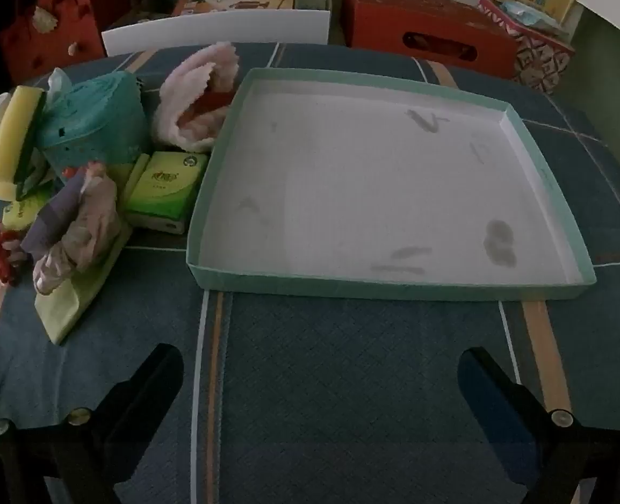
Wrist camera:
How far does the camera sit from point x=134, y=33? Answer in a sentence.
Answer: Point x=134, y=33 sits about 42.1 cm away.
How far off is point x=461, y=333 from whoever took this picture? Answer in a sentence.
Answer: The depth is 19.9 cm.
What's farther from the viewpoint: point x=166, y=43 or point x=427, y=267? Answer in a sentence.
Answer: Point x=166, y=43 is farther.
